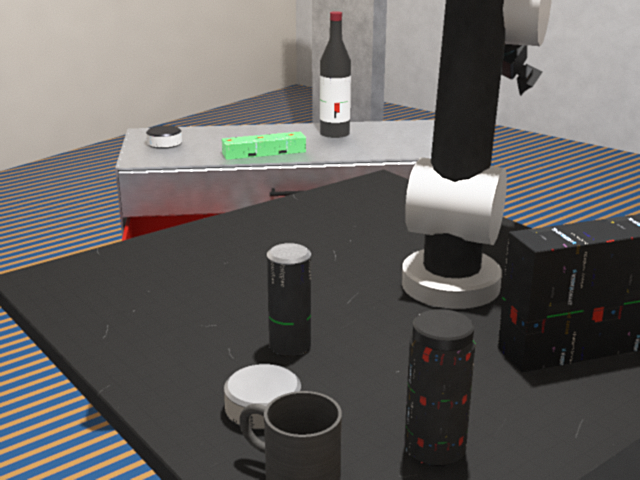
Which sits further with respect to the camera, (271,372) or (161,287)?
(161,287)

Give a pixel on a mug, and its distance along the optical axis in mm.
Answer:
(298,449), 815 mm

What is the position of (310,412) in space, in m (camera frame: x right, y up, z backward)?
(-0.010, -0.175, -0.883)

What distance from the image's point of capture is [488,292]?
119.5 centimetres

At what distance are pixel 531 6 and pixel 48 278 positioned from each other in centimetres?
77.1

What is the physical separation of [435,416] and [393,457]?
0.077m

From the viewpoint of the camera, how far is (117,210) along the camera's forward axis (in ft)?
10.746

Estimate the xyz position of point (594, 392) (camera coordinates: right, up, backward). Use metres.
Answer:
(0.319, -0.177, -1.013)

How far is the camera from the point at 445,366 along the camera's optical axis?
0.835 metres

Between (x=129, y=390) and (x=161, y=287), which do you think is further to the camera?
(x=161, y=287)

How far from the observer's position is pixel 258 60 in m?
4.743

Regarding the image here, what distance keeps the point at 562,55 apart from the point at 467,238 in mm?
3069

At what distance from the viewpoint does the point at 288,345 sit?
1.071m

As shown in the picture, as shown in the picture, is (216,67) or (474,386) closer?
(474,386)

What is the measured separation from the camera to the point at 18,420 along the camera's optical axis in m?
2.071

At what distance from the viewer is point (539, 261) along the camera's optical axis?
99.1 cm

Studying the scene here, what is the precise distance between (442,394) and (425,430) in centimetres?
4.8

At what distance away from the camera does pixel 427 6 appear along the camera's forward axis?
434.2 centimetres
